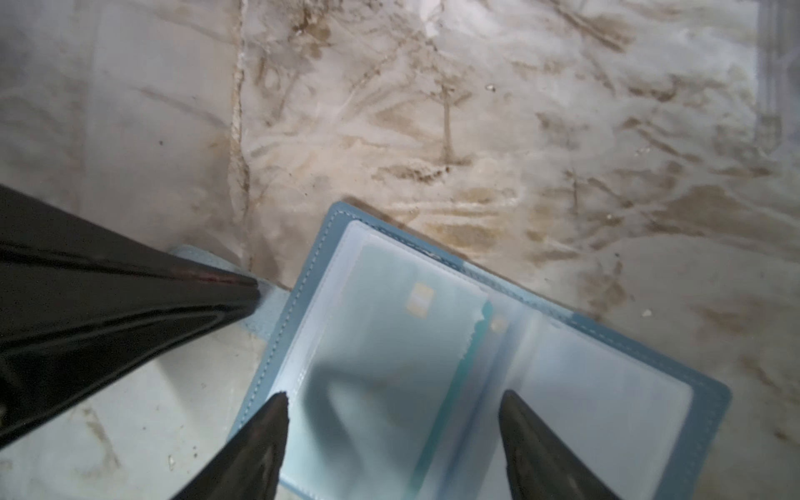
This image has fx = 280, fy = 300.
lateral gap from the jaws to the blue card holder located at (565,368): right by 62 millimeters
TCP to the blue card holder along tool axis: 9 millimeters
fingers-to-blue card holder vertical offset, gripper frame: up by 6 millimeters
